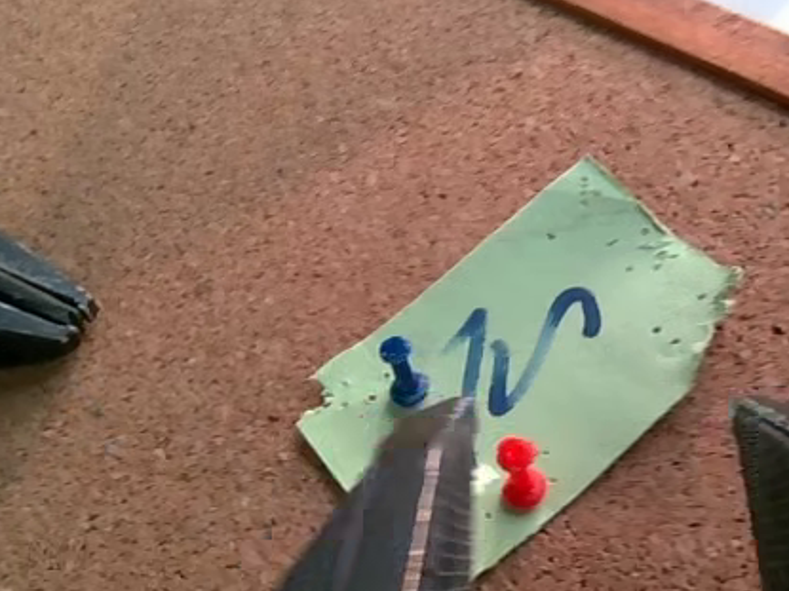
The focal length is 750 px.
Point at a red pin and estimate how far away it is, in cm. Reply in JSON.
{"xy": [525, 487], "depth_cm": 12.2}
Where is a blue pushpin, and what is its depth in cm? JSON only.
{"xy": [407, 392], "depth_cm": 13.5}
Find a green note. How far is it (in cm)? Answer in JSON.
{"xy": [577, 320], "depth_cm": 14.0}
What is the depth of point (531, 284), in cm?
14.6
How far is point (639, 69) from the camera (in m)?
0.171
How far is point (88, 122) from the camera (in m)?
0.191
